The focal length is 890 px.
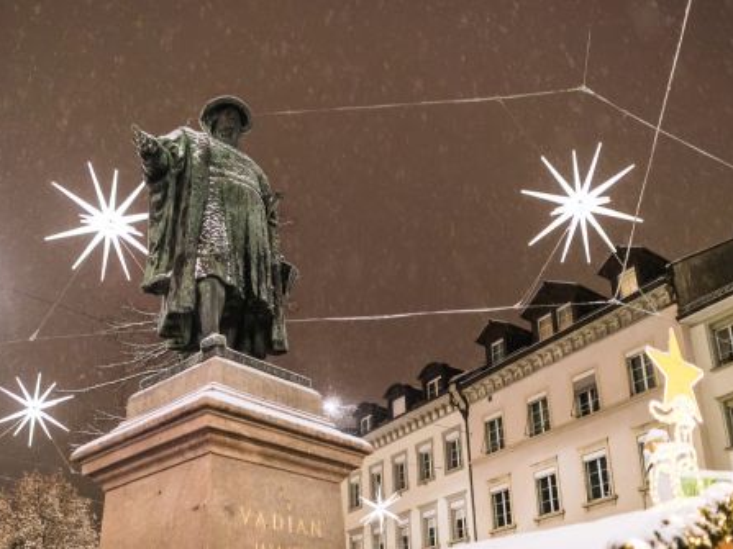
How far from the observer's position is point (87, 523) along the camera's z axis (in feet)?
105

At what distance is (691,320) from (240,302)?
2363 centimetres

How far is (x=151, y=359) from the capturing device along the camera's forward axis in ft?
66.5

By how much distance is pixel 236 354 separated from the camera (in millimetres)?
6752

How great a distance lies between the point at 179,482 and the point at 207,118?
3665mm

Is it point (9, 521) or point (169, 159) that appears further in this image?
point (9, 521)

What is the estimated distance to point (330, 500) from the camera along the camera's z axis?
6.53 m

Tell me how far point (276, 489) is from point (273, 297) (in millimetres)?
1981

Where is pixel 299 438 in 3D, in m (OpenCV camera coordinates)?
(-0.49, 1.18, 6.38)

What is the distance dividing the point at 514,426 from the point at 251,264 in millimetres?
27396

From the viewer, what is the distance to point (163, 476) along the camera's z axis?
20.1ft

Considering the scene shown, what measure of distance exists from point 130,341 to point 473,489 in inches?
708

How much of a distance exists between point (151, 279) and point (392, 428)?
110ft

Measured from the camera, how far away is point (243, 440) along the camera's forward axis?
604 centimetres

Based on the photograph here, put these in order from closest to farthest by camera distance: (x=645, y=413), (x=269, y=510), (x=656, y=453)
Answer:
(x=269, y=510), (x=656, y=453), (x=645, y=413)

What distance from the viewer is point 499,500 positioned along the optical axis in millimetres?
33373

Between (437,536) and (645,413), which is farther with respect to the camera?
(437,536)

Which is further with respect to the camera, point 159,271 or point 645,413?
point 645,413

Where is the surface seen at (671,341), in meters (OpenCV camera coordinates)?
(2.71, 0.60, 8.04)

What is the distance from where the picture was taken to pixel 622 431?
95.0 feet

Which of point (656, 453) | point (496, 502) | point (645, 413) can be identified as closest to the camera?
point (656, 453)

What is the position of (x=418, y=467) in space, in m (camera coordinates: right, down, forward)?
(2.22, 8.23, 37.88)

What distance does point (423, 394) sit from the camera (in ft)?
132
